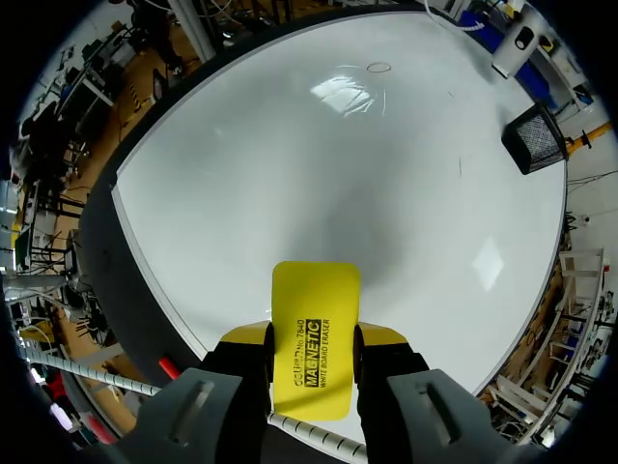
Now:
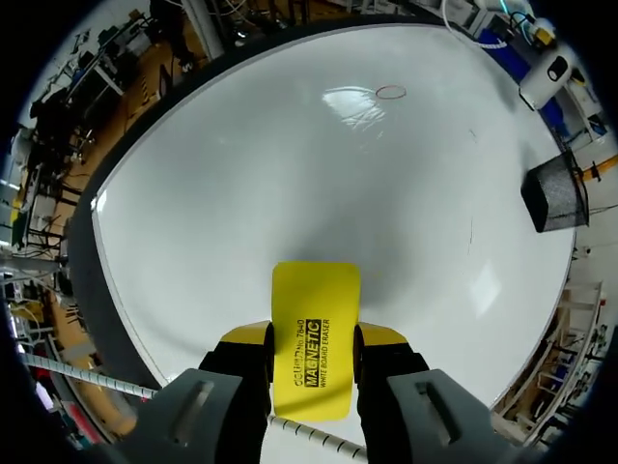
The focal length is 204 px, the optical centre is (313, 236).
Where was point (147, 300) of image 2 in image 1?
[177, 250]
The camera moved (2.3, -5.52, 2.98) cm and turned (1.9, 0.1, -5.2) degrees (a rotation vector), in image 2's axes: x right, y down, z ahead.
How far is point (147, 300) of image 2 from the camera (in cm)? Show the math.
Same point in image 1: (177, 250)
Lens distortion: too large to triangulate
Estimated depth ≈ 14.2 cm
